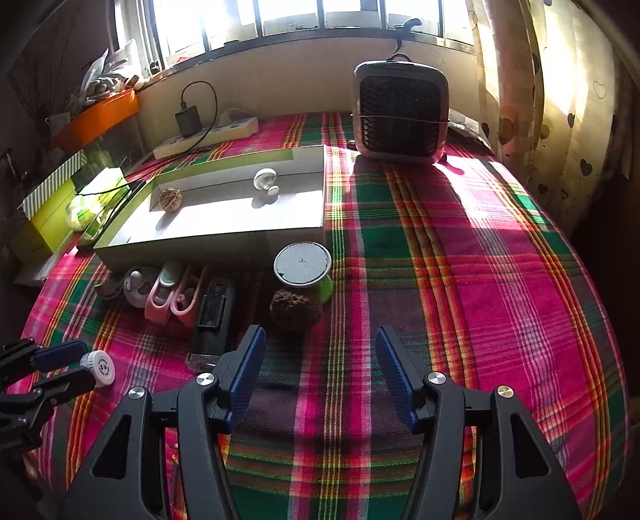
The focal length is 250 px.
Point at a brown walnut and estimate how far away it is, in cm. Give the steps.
Position in the image: (296, 310)
Edges: (270, 307), (320, 317)
Apparent span = sqrt((320 - 270)^2 + (317 - 307)^2) = 51 px
Real span: about 2.9 cm
Depth = focal length * real span / apparent span = 250 * 2.9 / 51 = 14.2 cm
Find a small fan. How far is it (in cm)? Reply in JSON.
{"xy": [399, 115], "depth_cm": 23.0}
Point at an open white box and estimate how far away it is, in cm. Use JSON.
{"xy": [208, 248], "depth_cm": 17.1}
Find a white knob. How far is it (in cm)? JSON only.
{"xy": [265, 179], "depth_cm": 24.6}
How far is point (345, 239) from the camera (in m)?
0.198
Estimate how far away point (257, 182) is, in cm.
24.4
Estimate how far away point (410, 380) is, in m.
0.076
